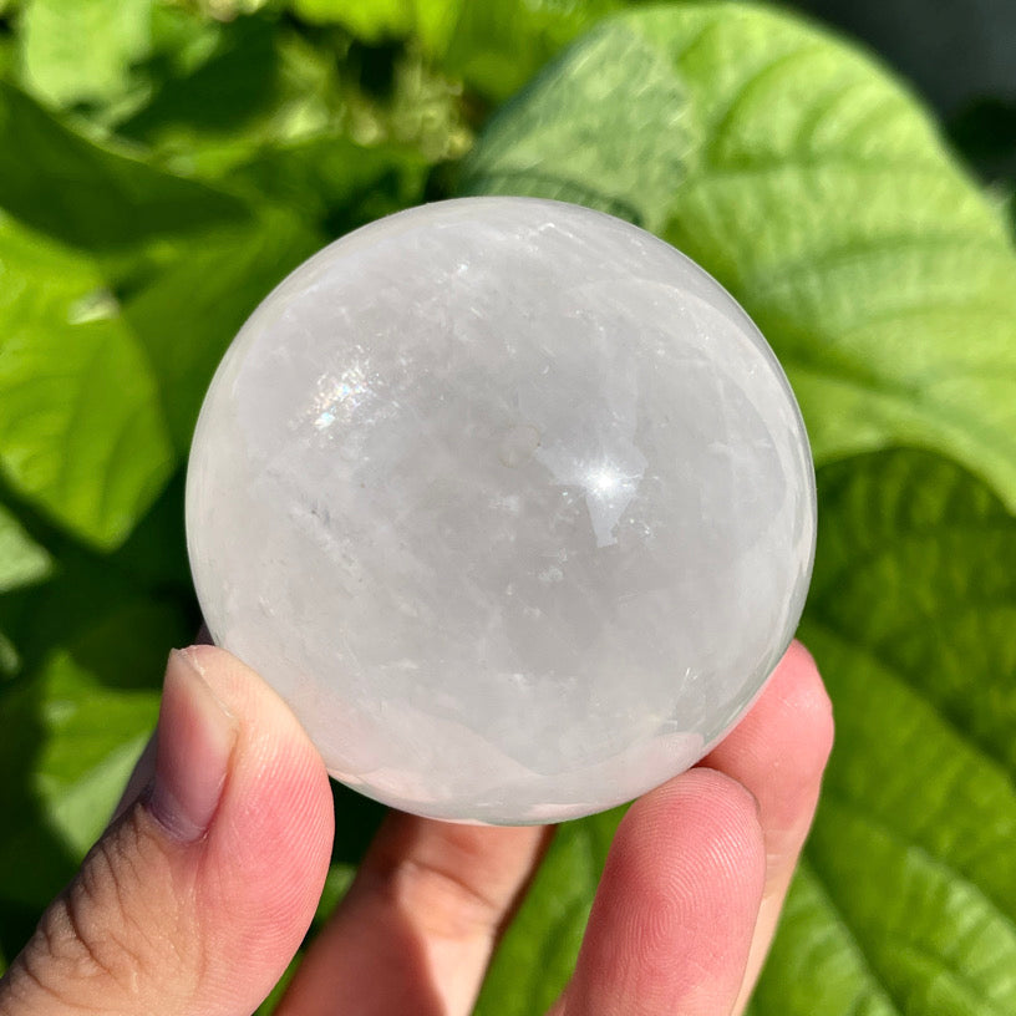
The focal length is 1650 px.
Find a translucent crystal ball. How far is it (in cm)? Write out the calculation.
Position in the image: (501, 507)
Endpoints: (277, 288), (725, 731)
Size in the image = √((725 - 277)² + (731 - 288)²) = 630 px
Real size ≈ 6.0 cm
Depth = focal length × real size / size in the image = 1650 × 6.0 / 630 = 15.7 cm
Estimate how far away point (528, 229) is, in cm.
16.6
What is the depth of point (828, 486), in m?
0.22
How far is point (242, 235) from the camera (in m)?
0.22
